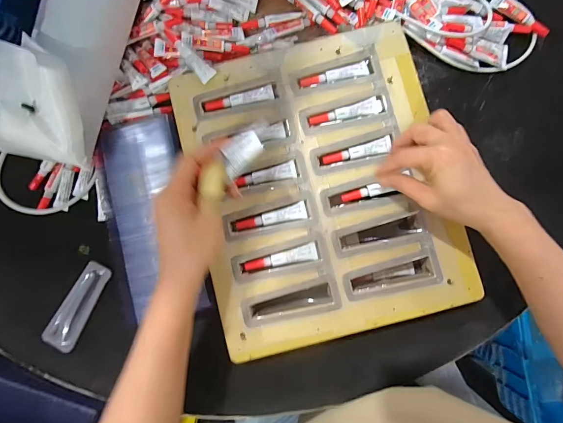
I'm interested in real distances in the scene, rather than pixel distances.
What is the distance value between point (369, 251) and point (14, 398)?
57.7 centimetres

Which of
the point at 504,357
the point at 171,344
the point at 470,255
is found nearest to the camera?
the point at 171,344

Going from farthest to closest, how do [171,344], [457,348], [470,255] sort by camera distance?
1. [457,348]
2. [470,255]
3. [171,344]

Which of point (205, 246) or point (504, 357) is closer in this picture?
point (205, 246)

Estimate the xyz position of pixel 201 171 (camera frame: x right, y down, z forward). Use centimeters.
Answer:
(-7.2, -3.6, 29.3)

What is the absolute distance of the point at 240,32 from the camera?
0.428 m

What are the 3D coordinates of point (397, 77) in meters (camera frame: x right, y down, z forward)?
(0.139, -0.161, 0.388)

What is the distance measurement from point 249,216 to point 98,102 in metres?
0.222

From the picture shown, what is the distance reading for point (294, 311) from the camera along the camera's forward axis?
37.3cm

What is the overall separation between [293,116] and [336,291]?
211 millimetres

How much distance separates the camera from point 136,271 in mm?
410

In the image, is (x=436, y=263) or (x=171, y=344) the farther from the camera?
(x=436, y=263)

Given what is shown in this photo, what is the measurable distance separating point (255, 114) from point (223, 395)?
1.126ft

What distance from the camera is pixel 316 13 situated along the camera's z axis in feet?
1.373

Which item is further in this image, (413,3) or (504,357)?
(504,357)

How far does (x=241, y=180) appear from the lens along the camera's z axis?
38.6 centimetres

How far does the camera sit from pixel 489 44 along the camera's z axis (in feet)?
1.372

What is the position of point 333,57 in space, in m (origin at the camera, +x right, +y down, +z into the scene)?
(0.064, -0.188, 0.397)

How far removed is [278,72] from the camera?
0.398 meters

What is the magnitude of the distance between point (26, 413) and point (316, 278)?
505 mm

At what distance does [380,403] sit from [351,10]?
0.461 m

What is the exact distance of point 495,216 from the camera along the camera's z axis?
0.938ft

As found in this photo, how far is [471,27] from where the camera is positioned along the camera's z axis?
412mm
